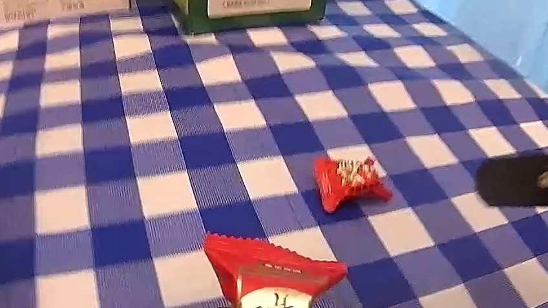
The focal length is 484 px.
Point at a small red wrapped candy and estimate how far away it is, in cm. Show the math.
Pixel: (350, 181)
Endpoints: (317, 187), (380, 173)
Size in the image = sqrt((380 - 317)^2 + (187 - 173)^2) = 65 px
Actual size: about 3.6 cm
Distance from the camera = focal length * actual size / size in the image = 484 * 3.6 / 65 = 26.8 cm
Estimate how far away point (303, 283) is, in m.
0.154
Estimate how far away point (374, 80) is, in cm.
34.2
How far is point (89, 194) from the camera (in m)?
0.242
